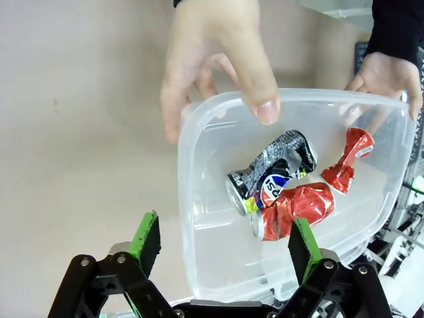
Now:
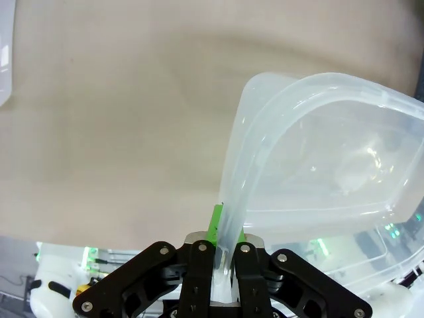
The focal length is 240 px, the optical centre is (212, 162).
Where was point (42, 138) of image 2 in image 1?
[54, 231]
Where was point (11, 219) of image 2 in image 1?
[29, 302]
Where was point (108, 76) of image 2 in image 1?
[106, 175]
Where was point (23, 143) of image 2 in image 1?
[36, 237]
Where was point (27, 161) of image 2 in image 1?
[41, 252]
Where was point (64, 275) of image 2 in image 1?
out of view
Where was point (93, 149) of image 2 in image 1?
[101, 233]
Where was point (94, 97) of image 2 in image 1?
[96, 193]
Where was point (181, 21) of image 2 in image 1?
[158, 123]
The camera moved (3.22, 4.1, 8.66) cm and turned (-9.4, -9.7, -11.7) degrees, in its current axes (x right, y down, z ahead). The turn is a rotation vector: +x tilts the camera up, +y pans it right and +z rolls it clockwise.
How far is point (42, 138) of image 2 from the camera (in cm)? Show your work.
Match in image 1: (54, 231)
Lens distortion: too large to triangulate
Estimated depth ≈ 27.9 cm
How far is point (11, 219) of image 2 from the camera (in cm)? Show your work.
Match in image 1: (29, 302)
Lens distortion: too large to triangulate
Estimated depth ≈ 34.0 cm
